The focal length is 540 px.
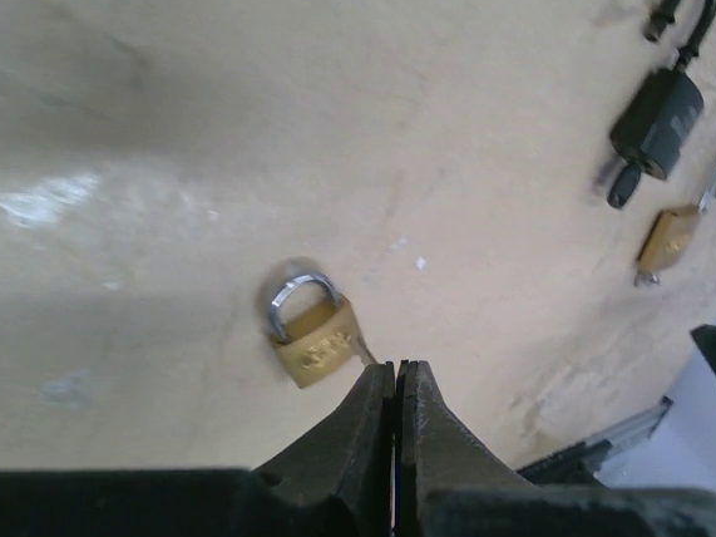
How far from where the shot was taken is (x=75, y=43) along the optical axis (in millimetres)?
144

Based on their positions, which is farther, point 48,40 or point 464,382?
point 464,382

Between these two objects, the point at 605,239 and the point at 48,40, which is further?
the point at 605,239

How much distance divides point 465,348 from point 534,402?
0.16 meters

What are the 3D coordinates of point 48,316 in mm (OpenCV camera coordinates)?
(-93, 15, 176)

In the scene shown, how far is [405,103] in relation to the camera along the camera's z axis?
0.21 m

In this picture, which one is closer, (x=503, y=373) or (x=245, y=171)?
(x=245, y=171)

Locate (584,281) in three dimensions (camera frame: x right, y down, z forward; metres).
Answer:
(0.167, 0.010, 0.379)

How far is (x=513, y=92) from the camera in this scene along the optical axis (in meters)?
0.24

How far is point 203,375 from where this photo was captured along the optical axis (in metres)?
0.22

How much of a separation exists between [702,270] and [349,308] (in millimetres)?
484

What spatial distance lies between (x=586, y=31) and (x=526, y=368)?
246 mm

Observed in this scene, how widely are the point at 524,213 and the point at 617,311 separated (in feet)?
0.73

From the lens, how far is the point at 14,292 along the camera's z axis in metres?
0.17

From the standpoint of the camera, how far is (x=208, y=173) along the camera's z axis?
0.18 meters

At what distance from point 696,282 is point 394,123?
0.49 m

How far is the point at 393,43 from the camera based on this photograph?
191 mm

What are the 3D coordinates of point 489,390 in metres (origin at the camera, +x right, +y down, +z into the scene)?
(0.096, 0.089, 0.381)

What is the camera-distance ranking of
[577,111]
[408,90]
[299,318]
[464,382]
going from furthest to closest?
1. [464,382]
2. [577,111]
3. [299,318]
4. [408,90]

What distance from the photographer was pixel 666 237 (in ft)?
1.29

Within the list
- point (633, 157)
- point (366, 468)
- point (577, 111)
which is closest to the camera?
point (366, 468)

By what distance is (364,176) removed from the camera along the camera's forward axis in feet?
0.70

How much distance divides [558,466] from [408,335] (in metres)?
0.39
